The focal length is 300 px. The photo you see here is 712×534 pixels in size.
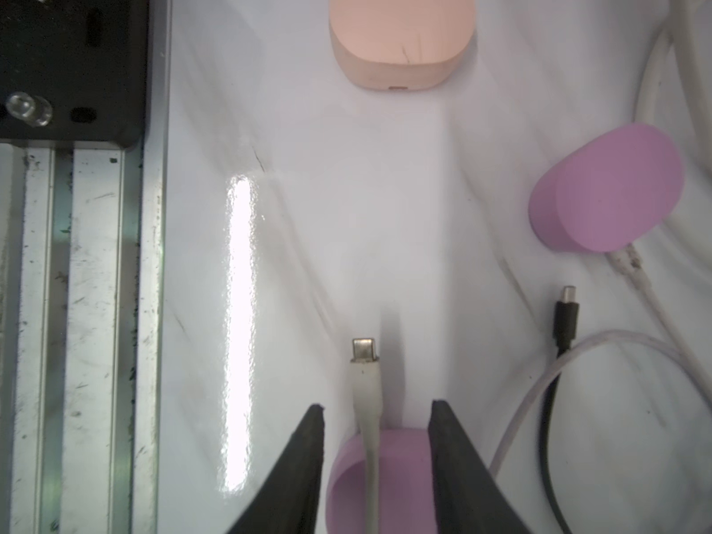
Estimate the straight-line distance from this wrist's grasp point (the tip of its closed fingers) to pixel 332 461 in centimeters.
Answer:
5.1

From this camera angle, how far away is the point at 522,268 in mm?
135

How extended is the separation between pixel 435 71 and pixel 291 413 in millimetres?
151

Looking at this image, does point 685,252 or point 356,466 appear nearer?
point 356,466

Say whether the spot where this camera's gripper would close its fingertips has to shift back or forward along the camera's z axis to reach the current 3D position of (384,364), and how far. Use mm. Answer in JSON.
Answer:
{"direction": "forward", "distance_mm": 37}

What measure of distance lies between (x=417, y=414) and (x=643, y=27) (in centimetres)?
20.5

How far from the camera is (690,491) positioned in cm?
13.5

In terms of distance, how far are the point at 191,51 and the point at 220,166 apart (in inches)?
1.96

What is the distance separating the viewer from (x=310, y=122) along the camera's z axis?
134mm

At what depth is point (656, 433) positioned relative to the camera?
0.135m

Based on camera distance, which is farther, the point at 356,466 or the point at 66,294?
the point at 66,294

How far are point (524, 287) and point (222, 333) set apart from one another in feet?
0.450

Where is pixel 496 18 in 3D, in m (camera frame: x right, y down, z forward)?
(0.067, -0.111, 0.135)

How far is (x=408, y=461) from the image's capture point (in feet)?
0.363

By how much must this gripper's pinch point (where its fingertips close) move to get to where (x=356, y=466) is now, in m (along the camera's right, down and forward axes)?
(-0.005, 0.020, 0.015)

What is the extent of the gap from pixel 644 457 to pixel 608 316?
63 millimetres

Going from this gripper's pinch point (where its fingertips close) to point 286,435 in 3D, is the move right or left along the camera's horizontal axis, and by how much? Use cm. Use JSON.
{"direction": "left", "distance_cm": 3.5}

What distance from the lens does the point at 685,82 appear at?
0.436 feet

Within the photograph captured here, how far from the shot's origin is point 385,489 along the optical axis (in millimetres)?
110

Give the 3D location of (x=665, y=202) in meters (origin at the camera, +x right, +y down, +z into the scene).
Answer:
(0.123, -0.024, 0.111)

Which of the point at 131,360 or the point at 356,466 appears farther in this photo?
the point at 131,360

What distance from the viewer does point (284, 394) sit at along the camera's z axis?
133 mm

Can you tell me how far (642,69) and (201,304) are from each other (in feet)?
0.761

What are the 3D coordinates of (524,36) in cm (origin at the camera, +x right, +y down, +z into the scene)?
(8.1, -10.3, 13.5)

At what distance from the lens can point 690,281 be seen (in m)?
0.135
